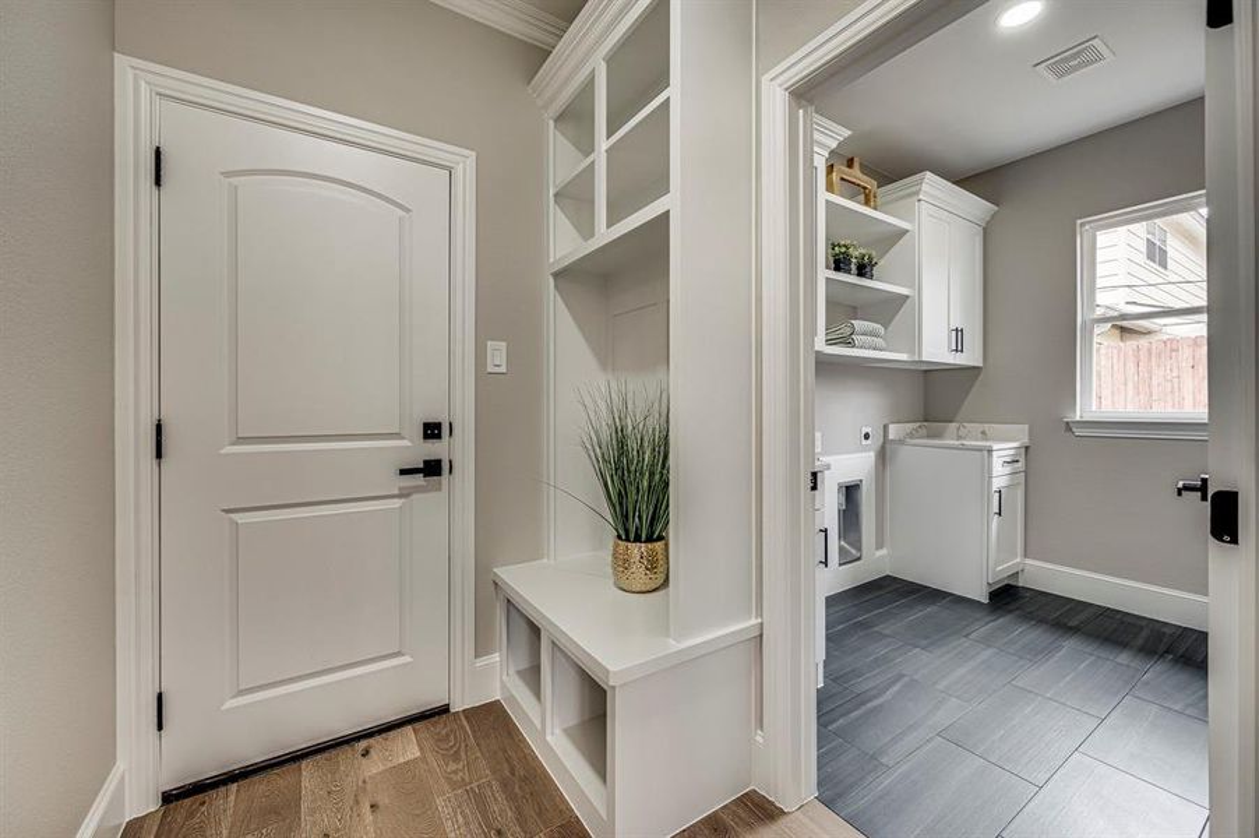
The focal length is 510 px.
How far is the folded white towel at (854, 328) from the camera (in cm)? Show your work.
Opposite edges: (825, 330), (885, 328)
Actual size ≈ 31.6 cm
Size in pixels = sqrt((885 - 825)^2 + (330 - 328)^2) = 60 px
Depth = focal length * actual size / size in pixels = 510 * 31.6 / 60 = 268.6 cm
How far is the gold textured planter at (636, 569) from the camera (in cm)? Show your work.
Opposite edges: (610, 566), (668, 566)
Actual size ≈ 19.3 cm
Size in pixels = 668 - 610 = 58 px
Depth = focal length * actual size / size in pixels = 510 * 19.3 / 58 = 169.7 cm
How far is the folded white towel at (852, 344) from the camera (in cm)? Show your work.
Opposite edges: (826, 340), (886, 346)
Actual size ≈ 32.4 cm
Size in pixels = sqrt((886 - 826)^2 + (346 - 340)^2) = 60 px
Depth = focal length * actual size / size in pixels = 510 * 32.4 / 60 = 275.4 cm
